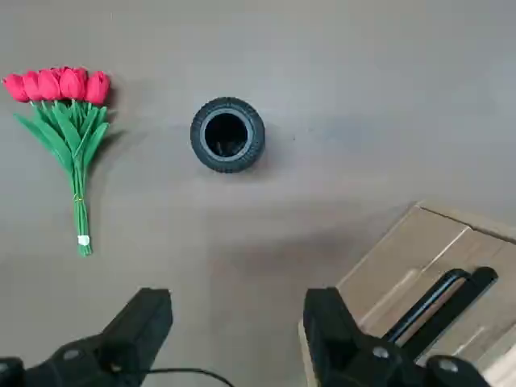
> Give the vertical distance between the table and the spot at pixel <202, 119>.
Measured up from the table, the spot at pixel <202, 119> is at 19 cm.
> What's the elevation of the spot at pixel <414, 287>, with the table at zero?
Measured up from the table, the spot at pixel <414, 287> is at 17 cm.
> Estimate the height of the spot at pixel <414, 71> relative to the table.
Relative to the table, the height of the spot at pixel <414, 71> is 0 cm.
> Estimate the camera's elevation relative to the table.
The lens's height over the table is 58 cm.
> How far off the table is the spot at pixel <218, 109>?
The spot at pixel <218, 109> is 20 cm above the table.
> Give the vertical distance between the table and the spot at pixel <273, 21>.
Measured up from the table, the spot at pixel <273, 21> is at 0 cm.
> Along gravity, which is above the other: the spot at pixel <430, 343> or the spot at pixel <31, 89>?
The one that's higher is the spot at pixel <430, 343>.
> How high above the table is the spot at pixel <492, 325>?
Measured up from the table, the spot at pixel <492, 325> is at 30 cm.
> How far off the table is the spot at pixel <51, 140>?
Measured up from the table, the spot at pixel <51, 140> is at 7 cm.
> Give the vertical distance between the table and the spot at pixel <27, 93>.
Relative to the table, the height of the spot at pixel <27, 93> is 7 cm.
